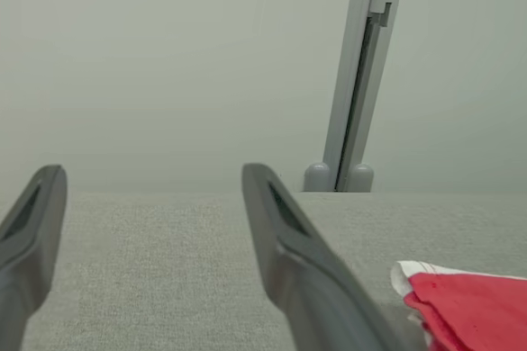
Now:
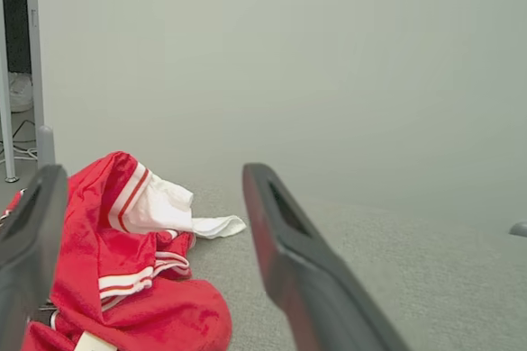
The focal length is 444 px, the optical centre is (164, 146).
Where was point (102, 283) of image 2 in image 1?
out of view
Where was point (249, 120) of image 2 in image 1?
[29, 107]
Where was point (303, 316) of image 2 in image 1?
on the gripper
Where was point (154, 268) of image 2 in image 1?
out of view
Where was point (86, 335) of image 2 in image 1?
out of view
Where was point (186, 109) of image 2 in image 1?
out of view
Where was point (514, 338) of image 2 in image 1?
out of view
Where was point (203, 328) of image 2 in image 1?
out of view
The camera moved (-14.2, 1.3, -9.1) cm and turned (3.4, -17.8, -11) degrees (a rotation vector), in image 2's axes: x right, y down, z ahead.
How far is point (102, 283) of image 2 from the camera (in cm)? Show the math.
In image 1: out of view, so can't triangulate
Depth ≈ 31.1 cm
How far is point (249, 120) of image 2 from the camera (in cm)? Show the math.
In image 1: (29, 107)
Lens distortion: small
Without the rotation = (29, 107) rotated by (-3.4, 17.8, 11) degrees = (177, 124)
Shift in x = 177 - 249 = -72 px
Pixels from centre = 177 - 164 = 13 px
Depth = (focal length · move right - pixels from centre · move ahead) / shift = (444 · (-14.2) - 13 · (-9.1)) / (-72) = (-6304.8 - (-118.3)) / (-72) = -6186.5 / (-72) = 85.9 cm
